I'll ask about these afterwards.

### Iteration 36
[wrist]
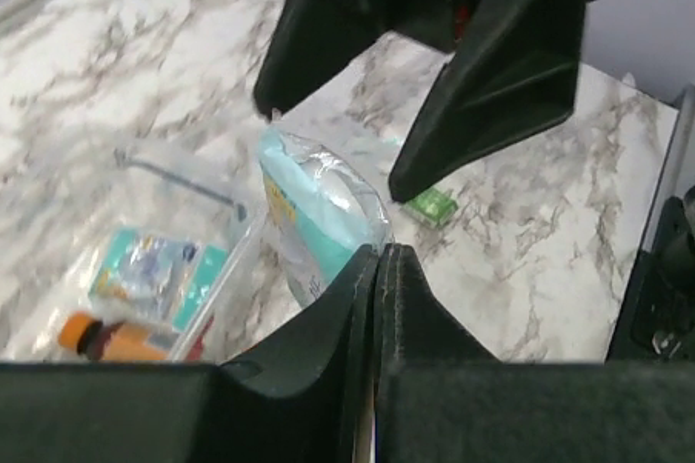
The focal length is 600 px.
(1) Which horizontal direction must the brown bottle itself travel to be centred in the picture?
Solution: right

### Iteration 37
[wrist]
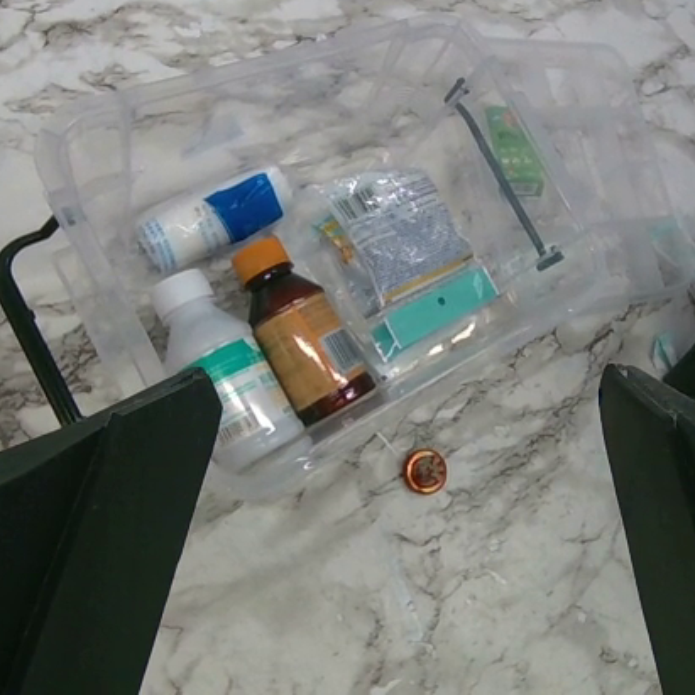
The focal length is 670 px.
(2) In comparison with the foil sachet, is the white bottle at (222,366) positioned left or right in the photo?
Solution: left
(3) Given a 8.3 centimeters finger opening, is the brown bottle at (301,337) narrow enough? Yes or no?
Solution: yes
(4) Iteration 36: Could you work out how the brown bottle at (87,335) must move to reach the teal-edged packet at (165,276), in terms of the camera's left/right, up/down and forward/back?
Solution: 4.4 centimeters right, 3.9 centimeters up, 3.9 centimeters forward
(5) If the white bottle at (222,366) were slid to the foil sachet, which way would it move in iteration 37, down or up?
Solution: up
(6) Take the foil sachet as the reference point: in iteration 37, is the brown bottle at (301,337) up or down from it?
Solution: down
